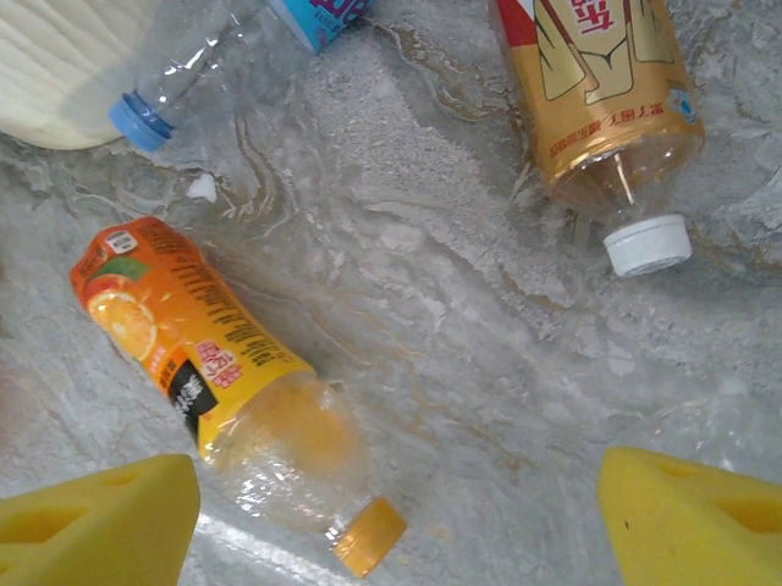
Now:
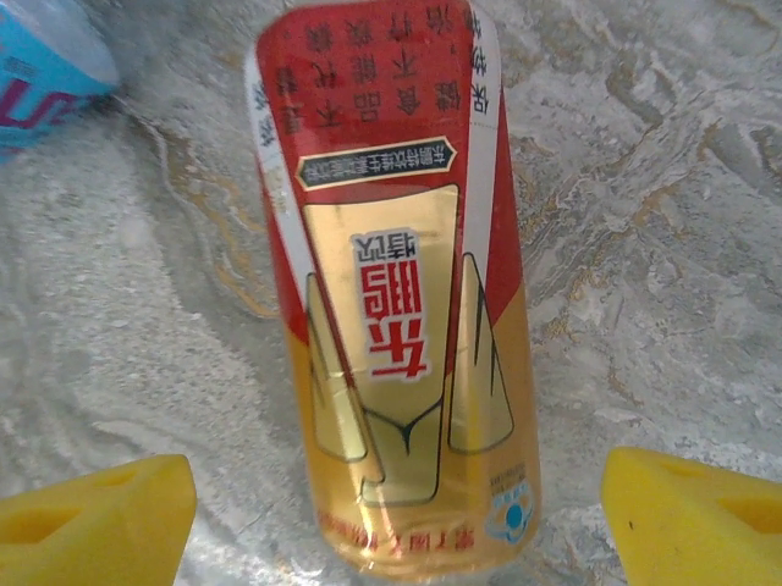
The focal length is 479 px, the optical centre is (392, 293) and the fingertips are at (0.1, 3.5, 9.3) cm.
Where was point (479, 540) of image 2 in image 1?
[666, 110]
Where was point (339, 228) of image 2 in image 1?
out of view
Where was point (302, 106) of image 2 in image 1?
out of view
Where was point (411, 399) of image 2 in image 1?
[607, 40]
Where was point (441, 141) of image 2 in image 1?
out of view
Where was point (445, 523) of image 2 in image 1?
[642, 101]
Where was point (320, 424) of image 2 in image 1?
[549, 84]
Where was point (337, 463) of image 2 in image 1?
[565, 95]
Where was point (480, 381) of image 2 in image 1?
[648, 25]
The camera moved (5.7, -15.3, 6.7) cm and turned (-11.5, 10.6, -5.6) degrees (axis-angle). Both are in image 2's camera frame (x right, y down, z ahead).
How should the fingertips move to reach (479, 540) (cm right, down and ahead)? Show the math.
In image 1: (666, 110)
Lens distortion: small
With the camera's turn undone = (666, 110) rotated by (11.5, -10.6, 5.6) degrees = (598, 37)
Disparity in y = 37 - 540 = -503 px
Pixels from centre = 37 - 293 = -256 px
Depth = (focal length · move down - pixels from centre · move ahead) / disparity = (479 · (-15.3) - (-256) · 6.7) / (-503) = (-7328.7 - (-1715.2)) / (-503) = -5613.5 / (-503) = 11.2 cm
Right of the camera = (x - centre x) · depth / focal length = (479 - 392) · 11.2 / 479 = 2.0 cm
Down from the camera = (y - centre y) · depth / focal length = (540 - 293) · 11.2 / 479 = 5.8 cm
Offset = (right, down, depth) - fingertips = (2.0, 5.8, 11.2) - (0.1, 3.5, 9.3) = (1.9, 2.3, 1.9) cm
Would closing now pinch that exact spot? no
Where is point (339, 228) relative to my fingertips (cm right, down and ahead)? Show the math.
In image 1: out of view, so can't triangulate
Depth by eye ≈ 10.9 cm
Right of the camera = (x - centre x) · depth / focal length = (339 - 392) · 10.9 / 479 = -1.2 cm
Down from the camera = (y - centre y) · depth / focal length = (228 - 293) · 10.9 / 479 = -1.5 cm
Offset = (right, down, depth) - fingertips = (-1.2, -1.5, 10.9) - (0.1, 3.5, 9.3) = (-1.3, -5.0, 1.6) cm
Would closing now pinch that exact spot? no
